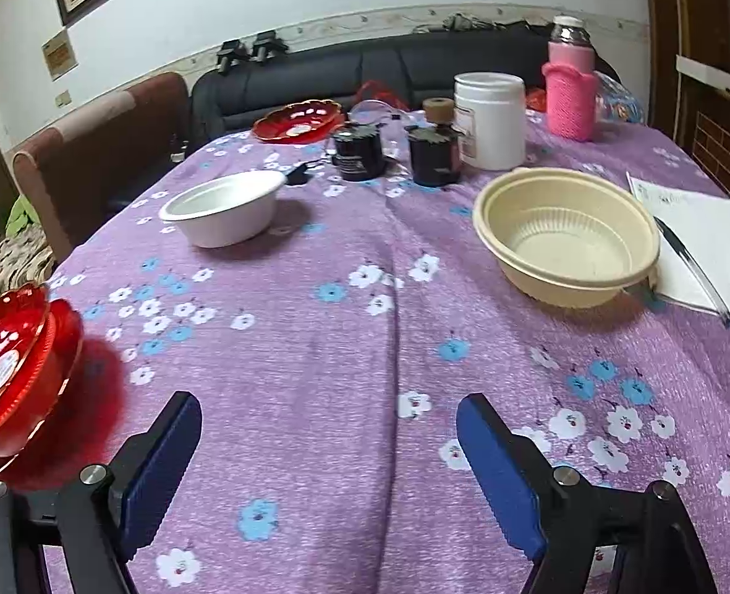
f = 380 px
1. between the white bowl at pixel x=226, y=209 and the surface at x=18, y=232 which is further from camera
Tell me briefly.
The surface at x=18, y=232 is farther.
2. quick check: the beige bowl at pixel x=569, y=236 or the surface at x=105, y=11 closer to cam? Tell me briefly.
Closer: the beige bowl at pixel x=569, y=236
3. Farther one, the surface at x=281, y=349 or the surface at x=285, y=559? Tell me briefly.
It's the surface at x=281, y=349.
